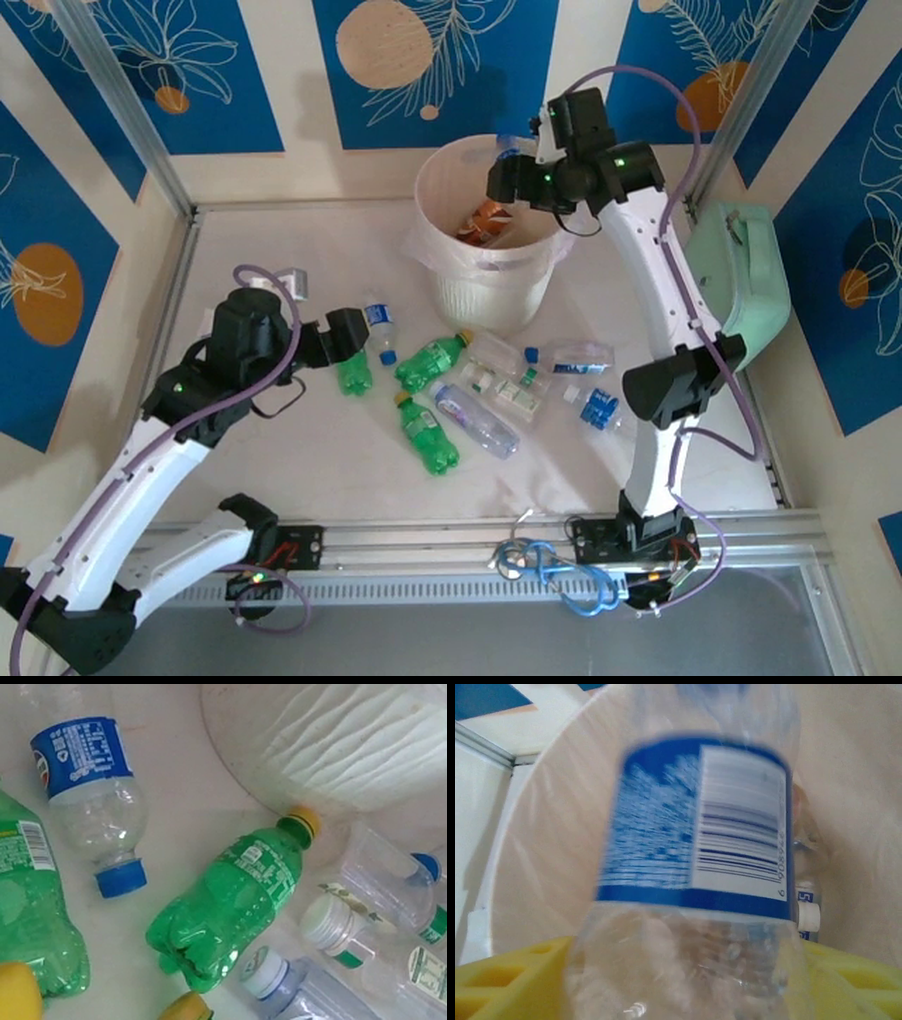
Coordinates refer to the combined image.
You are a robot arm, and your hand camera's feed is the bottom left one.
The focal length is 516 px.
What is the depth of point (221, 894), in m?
0.333
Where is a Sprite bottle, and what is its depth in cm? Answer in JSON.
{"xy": [2, 889], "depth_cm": 26.6}
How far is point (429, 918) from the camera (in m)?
0.424
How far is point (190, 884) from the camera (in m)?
0.382
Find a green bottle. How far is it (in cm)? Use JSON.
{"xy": [230, 902], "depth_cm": 33.1}
